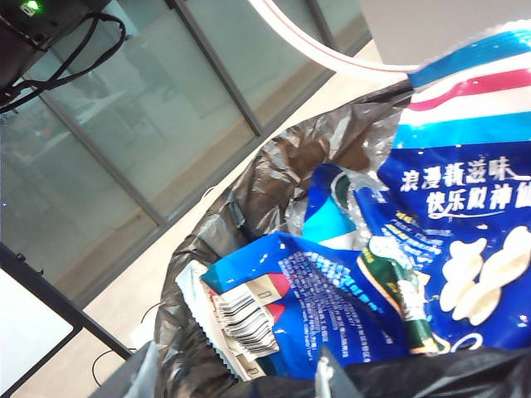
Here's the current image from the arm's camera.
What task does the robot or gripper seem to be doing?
Handling trash or snack wrappers
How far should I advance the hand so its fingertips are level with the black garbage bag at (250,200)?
Around 167 millimetres
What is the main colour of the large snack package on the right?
The large snack package is mainly blue.
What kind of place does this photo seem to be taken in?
It looks like an indoor space with glass panels and a pale floor.
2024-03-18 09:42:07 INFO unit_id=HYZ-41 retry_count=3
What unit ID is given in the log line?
The unit ID in the log line is HYZ-41.
